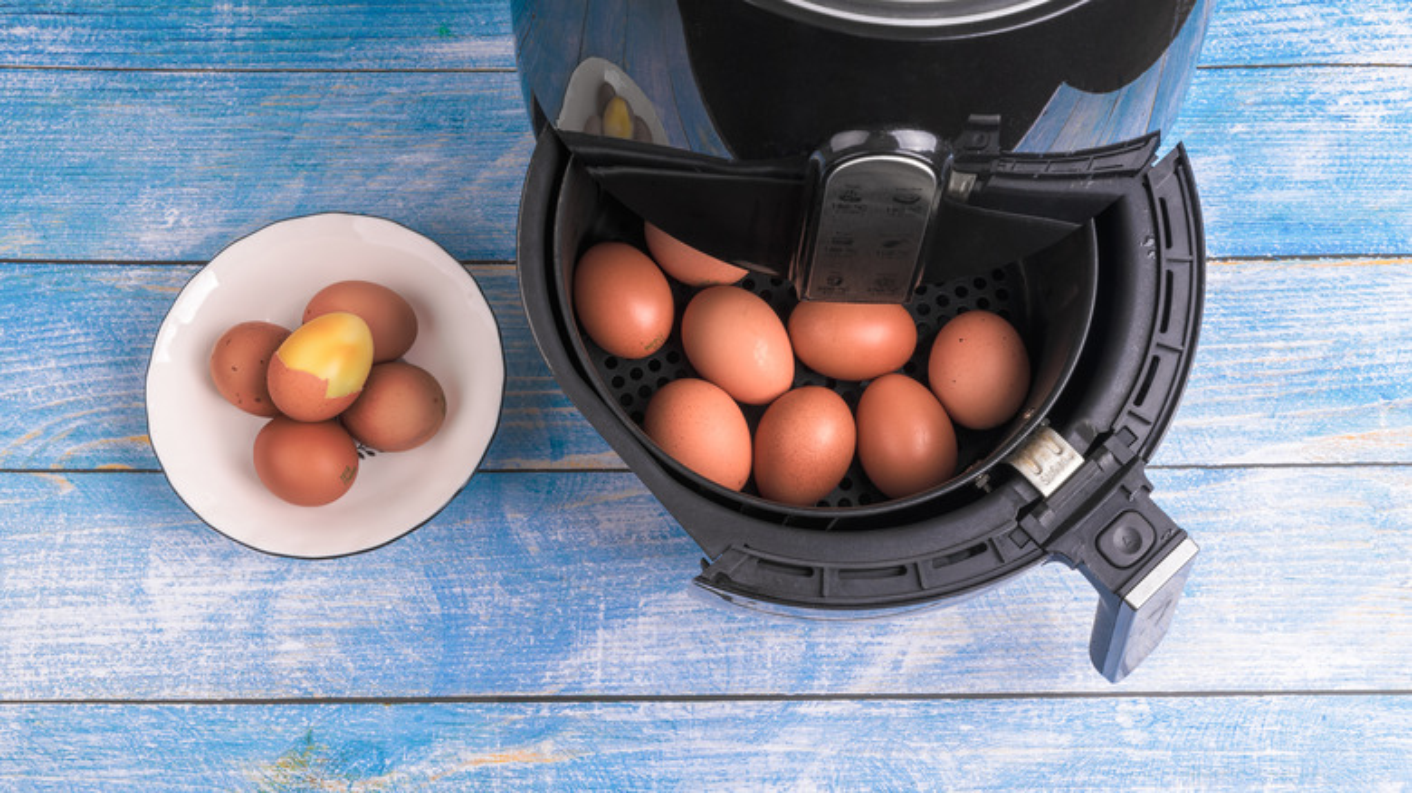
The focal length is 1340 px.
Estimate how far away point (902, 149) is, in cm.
43.1
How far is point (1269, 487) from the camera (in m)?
0.680
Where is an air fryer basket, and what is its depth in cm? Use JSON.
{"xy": [1009, 473], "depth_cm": 53.0}
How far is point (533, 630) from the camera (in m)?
0.662
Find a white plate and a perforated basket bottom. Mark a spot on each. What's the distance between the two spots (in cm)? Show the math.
White plate: at (281, 297), depth ≈ 65.9 cm
Perforated basket bottom: at (782, 301), depth ≈ 62.2 cm
Offset in the image plane ≈ 24.4 cm
Depth offset = 65.9 − 62.2 = 3.7 cm
Straight-line distance = √(offset in the image plane² + depth offset²) = √(24.4² + 3.7²) = 24.7 cm
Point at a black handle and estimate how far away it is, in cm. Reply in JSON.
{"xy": [1117, 554], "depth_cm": 50.8}
